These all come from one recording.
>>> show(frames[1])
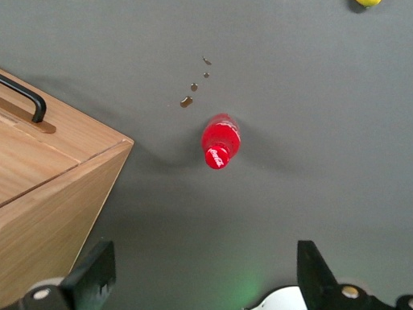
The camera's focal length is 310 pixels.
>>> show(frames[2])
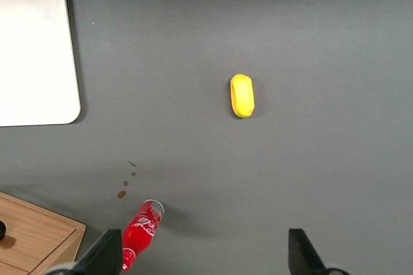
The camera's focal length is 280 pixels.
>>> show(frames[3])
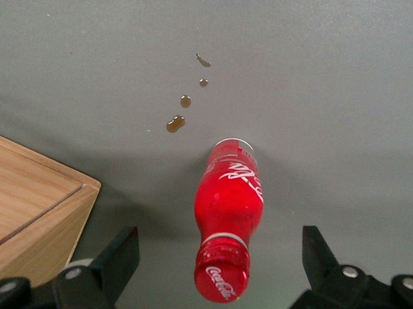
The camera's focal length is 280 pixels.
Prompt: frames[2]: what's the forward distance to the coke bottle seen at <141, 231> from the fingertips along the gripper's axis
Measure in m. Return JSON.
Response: {"result_m": 0.328}

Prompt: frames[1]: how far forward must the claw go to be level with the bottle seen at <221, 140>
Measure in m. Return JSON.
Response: {"result_m": 0.223}

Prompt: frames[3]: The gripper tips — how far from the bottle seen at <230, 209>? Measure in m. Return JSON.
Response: {"result_m": 0.025}

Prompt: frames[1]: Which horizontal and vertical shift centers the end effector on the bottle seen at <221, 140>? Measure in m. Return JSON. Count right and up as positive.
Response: {"right_m": 0.008, "up_m": 0.025}

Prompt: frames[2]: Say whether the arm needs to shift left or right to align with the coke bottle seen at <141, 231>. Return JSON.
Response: {"result": "left"}

